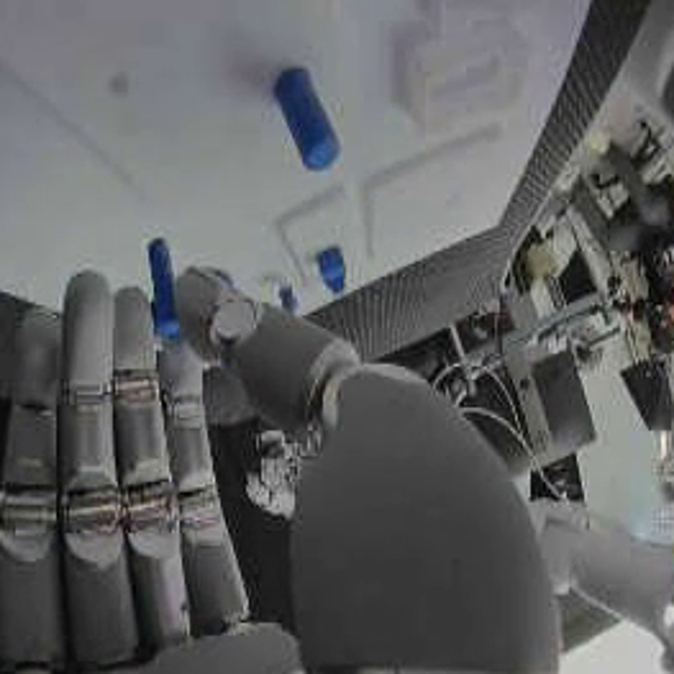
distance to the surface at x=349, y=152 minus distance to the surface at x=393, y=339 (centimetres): -48.0
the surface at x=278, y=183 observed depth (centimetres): 21.1
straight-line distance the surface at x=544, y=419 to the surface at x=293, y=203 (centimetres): 124.8
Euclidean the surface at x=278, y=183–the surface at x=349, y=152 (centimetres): 4.8
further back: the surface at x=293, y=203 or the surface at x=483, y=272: surface at x=483, y=272
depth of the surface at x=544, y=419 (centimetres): 115.4
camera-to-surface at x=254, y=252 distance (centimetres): 26.1
